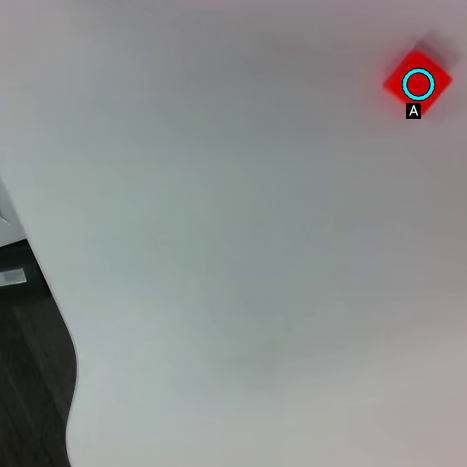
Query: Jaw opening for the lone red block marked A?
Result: 1.6 centimetres
